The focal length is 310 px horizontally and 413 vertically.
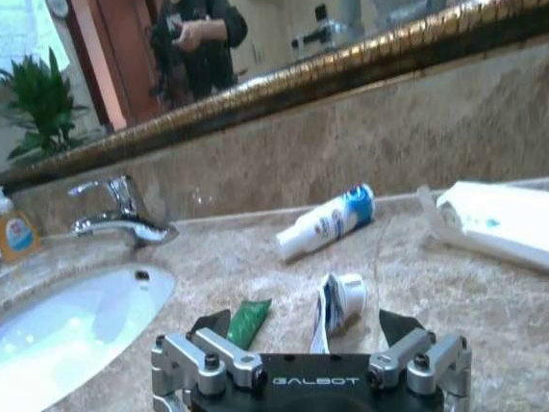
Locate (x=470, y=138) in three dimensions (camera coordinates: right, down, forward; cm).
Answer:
(25.8, -6.7, 39.8)

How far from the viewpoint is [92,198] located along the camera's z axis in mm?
870

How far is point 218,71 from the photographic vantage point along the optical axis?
5.298 ft

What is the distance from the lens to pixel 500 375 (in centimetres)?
19.9

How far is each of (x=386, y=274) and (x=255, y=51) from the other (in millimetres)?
2309

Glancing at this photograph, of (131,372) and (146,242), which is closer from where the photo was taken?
(131,372)

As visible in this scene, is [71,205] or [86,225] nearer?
[86,225]

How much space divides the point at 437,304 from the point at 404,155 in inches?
8.59

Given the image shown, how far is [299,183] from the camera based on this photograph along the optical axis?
54.2 cm

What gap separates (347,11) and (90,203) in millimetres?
1070

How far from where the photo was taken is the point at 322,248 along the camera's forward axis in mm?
413

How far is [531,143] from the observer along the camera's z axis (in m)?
0.367

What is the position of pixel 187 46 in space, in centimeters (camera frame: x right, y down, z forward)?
(-40.3, -55.8, 149.8)

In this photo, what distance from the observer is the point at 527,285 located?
252 mm

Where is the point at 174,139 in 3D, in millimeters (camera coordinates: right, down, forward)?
(-206, -103, 662)

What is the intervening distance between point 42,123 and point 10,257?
0.415 metres

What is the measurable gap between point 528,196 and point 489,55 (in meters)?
0.164

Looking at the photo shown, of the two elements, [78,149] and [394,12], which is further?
[394,12]

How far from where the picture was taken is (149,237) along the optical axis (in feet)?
2.101

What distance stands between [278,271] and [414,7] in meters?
0.876

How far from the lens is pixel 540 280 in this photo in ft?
0.827

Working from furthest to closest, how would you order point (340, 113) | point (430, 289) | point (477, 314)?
point (340, 113), point (430, 289), point (477, 314)

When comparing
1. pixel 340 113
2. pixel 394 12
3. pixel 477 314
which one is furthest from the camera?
pixel 394 12
